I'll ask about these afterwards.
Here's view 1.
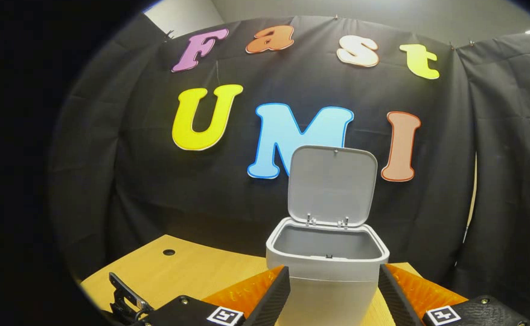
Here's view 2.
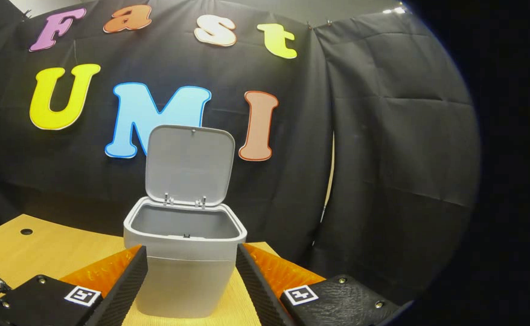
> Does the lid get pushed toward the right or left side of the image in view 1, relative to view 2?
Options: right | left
right
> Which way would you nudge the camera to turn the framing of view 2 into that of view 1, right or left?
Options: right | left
left
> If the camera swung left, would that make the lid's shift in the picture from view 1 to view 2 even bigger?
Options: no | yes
no
